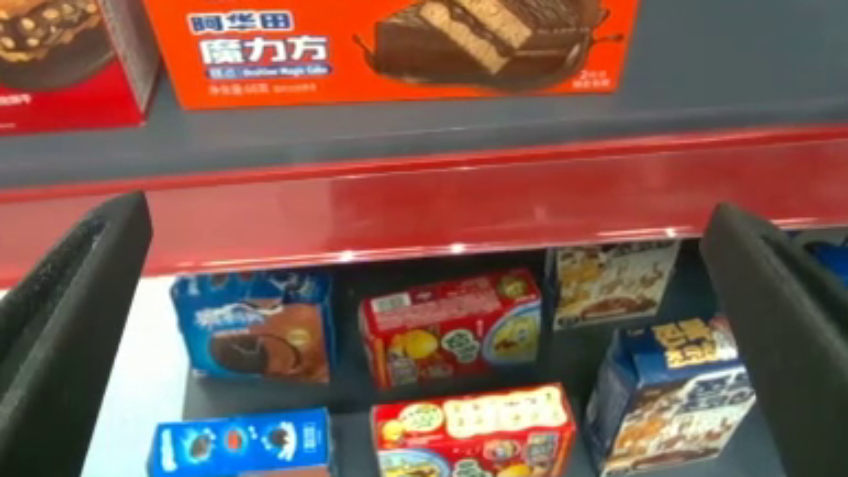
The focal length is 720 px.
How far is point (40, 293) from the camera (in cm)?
10.0
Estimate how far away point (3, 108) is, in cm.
26.1
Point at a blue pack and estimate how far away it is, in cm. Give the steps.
Pixel: (240, 467)
Endpoints: (150, 476), (332, 459)
Size in the image = √((332 - 150)² + (476 - 459)²) = 183 px
Real size ≈ 12.3 cm
Distance from the camera = focal length × real size / size in the image = 720 × 12.3 / 183 = 48.4 cm
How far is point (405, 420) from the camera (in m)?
0.479
